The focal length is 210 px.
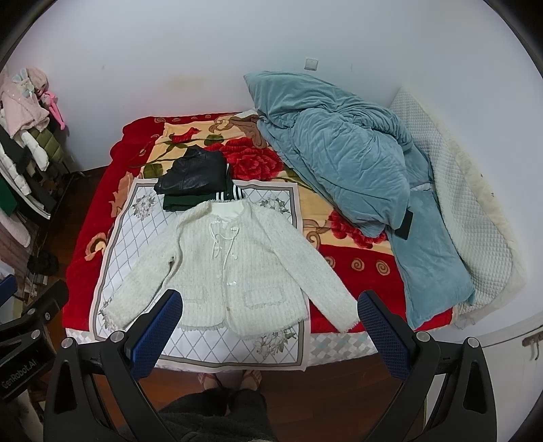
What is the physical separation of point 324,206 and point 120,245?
1034 mm

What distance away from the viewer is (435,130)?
2.962 ft

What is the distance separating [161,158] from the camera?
111.6 cm

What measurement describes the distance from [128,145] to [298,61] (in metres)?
1.311

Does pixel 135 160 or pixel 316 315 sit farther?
pixel 135 160

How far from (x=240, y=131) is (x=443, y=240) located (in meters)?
1.435

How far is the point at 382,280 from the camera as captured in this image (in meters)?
0.851

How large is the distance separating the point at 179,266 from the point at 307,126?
90.5cm

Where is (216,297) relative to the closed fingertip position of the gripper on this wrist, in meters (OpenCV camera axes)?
(-0.216, 0.229, 0.607)

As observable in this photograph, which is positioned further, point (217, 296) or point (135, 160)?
point (135, 160)

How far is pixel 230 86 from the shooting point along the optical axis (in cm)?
119.6

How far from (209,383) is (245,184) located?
1.121 metres

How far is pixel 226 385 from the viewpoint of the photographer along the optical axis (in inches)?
35.59

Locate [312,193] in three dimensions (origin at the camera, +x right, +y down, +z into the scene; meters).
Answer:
(0.206, -0.176, 1.079)

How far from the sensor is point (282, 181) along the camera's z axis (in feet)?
3.646

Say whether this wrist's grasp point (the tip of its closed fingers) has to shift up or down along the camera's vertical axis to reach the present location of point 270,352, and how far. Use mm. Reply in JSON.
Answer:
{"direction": "down", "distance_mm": 422}

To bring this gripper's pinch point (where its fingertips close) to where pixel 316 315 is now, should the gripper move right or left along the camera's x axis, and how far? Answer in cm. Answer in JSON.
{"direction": "right", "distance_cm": 16.8}

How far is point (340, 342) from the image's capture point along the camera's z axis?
27.93 inches

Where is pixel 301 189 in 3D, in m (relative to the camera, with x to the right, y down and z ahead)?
(0.149, -0.198, 1.087)

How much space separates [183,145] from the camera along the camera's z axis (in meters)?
1.193

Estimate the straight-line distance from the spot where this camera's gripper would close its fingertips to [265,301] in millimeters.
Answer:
665

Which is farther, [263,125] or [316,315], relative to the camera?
[263,125]

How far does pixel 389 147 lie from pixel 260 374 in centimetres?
142.4

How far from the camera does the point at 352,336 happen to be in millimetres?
717

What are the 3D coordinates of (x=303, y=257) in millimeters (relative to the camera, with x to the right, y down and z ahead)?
(127, 128, 851)
